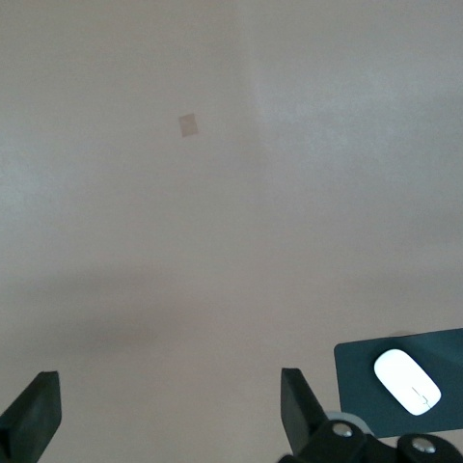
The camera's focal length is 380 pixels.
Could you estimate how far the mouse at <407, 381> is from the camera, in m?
0.542 metres from the camera.
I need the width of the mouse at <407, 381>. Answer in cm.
Close to 5.6 centimetres.
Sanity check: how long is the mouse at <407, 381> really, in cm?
Roughly 10.9 centimetres.
